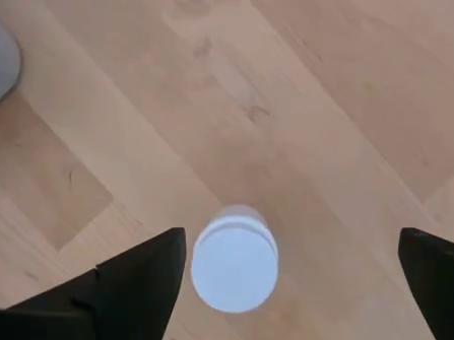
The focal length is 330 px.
The horizontal offset in the image from the tool tip to the pill bottle at 235,268 is 2.1 centimetres to the left.
To point right at the pill bottle at 235,268, the image-frame shift for the gripper is down.
From the lens, the pill bottle at 235,268 is about 13.6 centimetres away.
